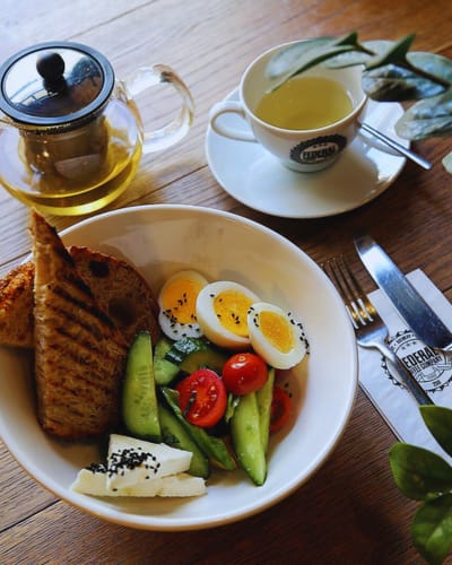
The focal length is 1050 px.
Operator: distance camera the white teacup located at (292,139)
[centimetres] Leave out the unit.
Robot: 72.3
Operator: If I'm looking through this camera, how far away is the silver fork located at (370,323)? [centimetres] Leave out the unit.
Robot: 67.9
Operator: Determine whether the white saucer located at (307,188) or the toasted bread slice located at (71,345) is closer to the camera.
Robot: toasted bread slice
Operator: does the cucumber slice located at (140,391) exceed 100 cm in distance from the camera
(yes/no)
Robot: no
Operator: Camera-to-white cheese slice located at (141,488) range? [centimetres] Leave out the unit.
Robot: 57.6
Operator: Which is nearer to the camera, would you say: pixel (379,141) or pixel (175,449)?
Robot: pixel (175,449)
